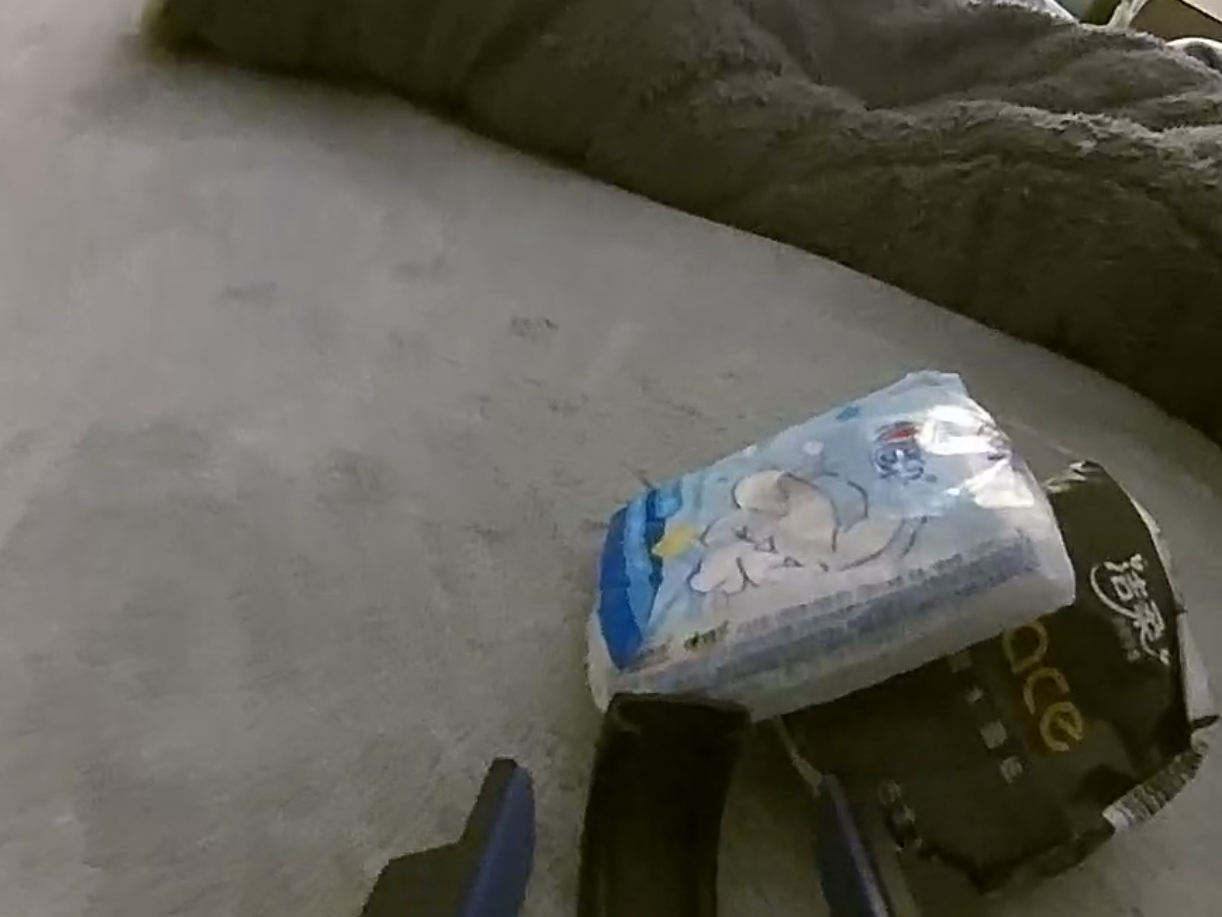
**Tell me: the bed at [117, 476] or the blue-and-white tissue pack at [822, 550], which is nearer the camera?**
blue-and-white tissue pack

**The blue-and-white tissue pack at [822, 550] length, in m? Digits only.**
0.075

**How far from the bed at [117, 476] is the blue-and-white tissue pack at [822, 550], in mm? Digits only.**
143

